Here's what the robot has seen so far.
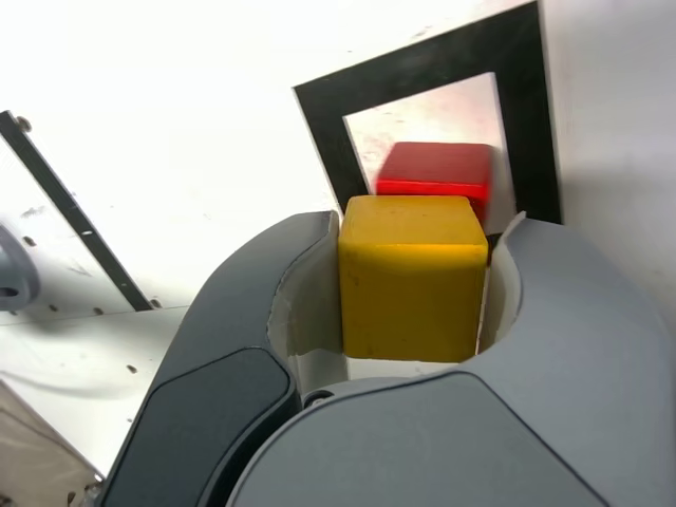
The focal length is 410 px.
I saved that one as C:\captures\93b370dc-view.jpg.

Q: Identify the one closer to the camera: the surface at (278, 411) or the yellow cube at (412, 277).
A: The surface at (278, 411).
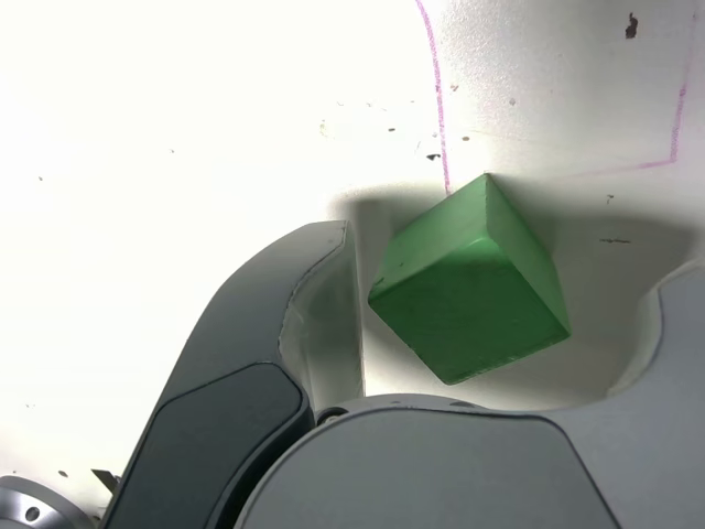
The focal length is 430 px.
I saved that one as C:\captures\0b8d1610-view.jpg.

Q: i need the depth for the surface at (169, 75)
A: ~14.5 cm.
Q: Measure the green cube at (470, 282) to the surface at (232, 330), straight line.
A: ~6.1 cm.
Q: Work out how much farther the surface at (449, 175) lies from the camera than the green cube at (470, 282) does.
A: ~2.7 cm.
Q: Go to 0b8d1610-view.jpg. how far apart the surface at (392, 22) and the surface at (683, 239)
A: ~10.9 cm.
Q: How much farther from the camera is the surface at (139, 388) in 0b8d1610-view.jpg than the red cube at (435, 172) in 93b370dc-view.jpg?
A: 10.7 cm.
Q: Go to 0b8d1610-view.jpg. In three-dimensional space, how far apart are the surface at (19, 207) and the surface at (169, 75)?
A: ~11.3 cm.
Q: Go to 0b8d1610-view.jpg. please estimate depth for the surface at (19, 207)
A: ~19.8 cm.
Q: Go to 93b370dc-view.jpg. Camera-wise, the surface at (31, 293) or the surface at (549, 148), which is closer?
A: The surface at (549, 148).
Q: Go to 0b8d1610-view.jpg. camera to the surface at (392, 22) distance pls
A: ~12.0 cm.
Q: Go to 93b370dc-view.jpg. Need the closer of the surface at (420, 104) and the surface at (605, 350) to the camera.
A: The surface at (605, 350).
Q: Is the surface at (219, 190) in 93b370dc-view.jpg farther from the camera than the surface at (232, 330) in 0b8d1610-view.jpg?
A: Yes.
